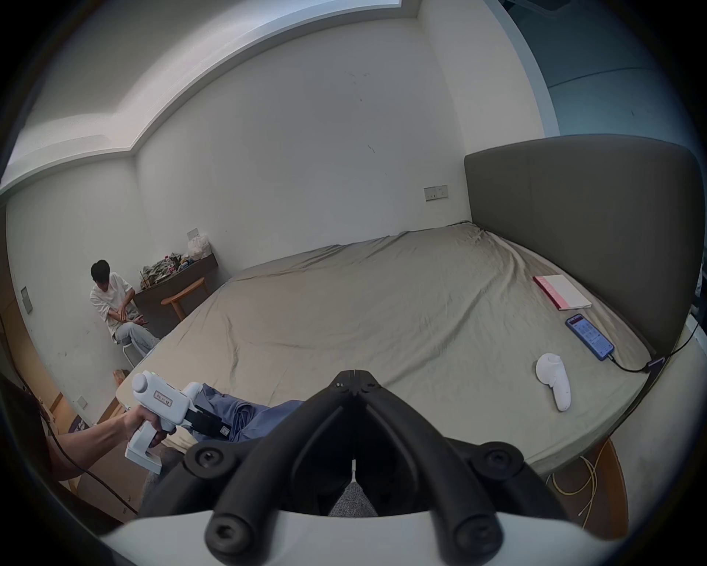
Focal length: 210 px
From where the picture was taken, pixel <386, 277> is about 87.7 cm away.
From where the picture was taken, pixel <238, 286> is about 131.6 cm away.
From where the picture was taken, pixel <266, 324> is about 76.3 cm away.
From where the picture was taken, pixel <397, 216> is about 144.8 cm away.
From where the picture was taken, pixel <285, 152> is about 130.1 cm away.
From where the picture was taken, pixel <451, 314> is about 55.8 cm away.
